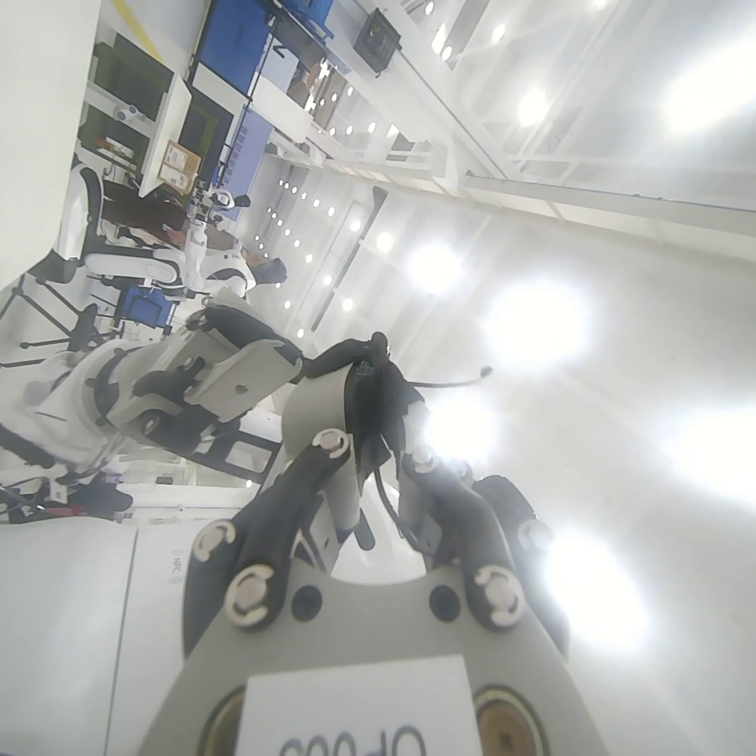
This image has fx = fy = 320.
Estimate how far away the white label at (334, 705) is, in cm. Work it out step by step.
Actual size ≈ 3.6 cm
Endpoints: (245, 705), (472, 705)
Apparent size = 472 − 245 = 227 px
Depth = focal length × actual size / apparent size = 320 × 3.6 / 227 = 5.1 cm
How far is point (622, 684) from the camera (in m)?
2.67
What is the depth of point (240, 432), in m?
0.25
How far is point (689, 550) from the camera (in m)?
2.51
